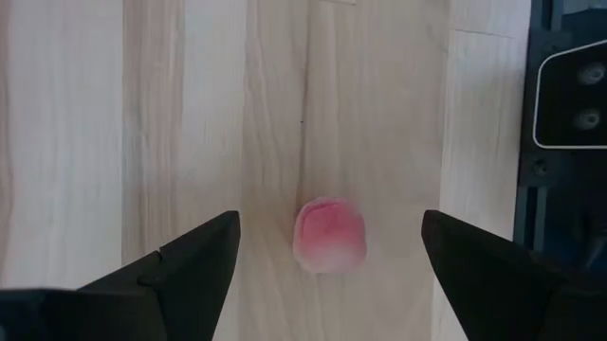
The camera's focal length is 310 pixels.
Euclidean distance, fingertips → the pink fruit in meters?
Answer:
0.010
